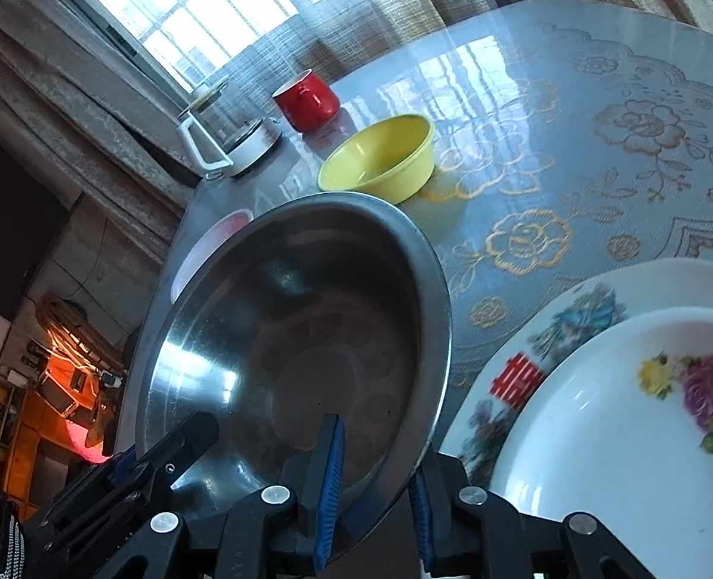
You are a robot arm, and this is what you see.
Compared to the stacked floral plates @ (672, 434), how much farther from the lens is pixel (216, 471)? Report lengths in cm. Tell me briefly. The front-to-back separation from the stacked floral plates @ (672, 434) back to pixel (216, 471) is 6.5 cm.
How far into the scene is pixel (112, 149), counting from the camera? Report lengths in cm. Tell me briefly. The estimated depth of pixel (112, 149) from the camera is 82.0 cm.
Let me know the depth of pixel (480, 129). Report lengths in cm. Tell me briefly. In camera coordinates, pixel (480, 129) has a depth of 31.8 cm.
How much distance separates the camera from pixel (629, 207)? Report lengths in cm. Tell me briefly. The distance from the camera to pixel (629, 207) is 18.3 cm.
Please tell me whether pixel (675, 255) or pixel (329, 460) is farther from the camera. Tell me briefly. For pixel (675, 255) versus pixel (329, 460), the deeper object is pixel (675, 255).
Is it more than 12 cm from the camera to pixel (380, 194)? Yes
